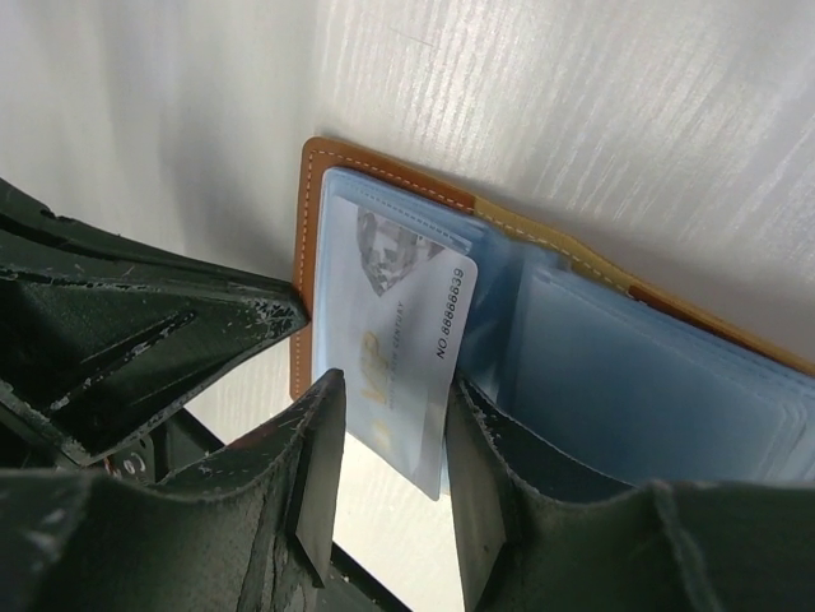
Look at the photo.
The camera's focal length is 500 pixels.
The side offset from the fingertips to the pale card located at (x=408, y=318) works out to 0.4 cm right.
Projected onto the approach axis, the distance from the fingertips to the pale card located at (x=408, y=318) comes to 0.5 cm.
